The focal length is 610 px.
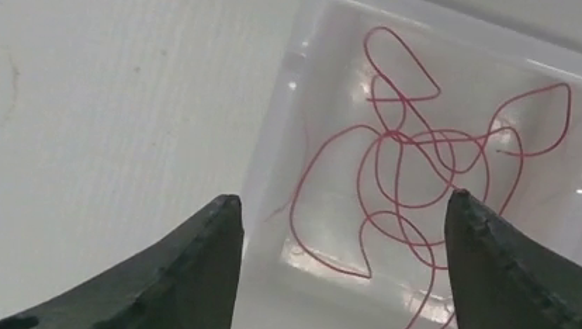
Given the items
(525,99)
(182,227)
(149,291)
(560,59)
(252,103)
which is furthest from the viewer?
(252,103)

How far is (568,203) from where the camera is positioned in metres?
0.20

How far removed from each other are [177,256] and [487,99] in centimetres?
20.5

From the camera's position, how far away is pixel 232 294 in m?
0.14

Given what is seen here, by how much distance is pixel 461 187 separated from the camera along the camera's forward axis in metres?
0.28

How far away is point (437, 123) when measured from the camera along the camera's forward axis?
10.99 inches

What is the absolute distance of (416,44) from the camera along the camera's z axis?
0.28 m

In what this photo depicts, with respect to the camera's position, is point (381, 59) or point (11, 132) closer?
point (381, 59)

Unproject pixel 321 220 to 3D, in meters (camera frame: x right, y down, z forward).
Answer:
(0.016, 0.027, 0.304)

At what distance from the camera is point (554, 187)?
0.21 metres

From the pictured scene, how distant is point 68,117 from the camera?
1.080ft

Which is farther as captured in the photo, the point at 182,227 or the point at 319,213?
the point at 319,213

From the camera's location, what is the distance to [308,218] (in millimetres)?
305

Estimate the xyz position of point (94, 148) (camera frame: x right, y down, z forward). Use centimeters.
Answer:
(-10.2, -0.9, 32.9)

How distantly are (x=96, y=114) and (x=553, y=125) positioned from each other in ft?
0.75

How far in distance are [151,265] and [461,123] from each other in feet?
0.67

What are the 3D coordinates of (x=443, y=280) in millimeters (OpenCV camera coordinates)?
(75, 56, 293)

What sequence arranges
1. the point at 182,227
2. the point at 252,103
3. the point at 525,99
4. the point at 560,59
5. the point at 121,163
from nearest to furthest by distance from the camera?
the point at 182,227, the point at 560,59, the point at 525,99, the point at 252,103, the point at 121,163

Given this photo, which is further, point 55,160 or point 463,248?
point 55,160

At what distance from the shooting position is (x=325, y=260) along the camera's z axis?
30.7 centimetres

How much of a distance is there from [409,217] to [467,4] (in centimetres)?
10.4

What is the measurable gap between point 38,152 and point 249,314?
0.14 metres
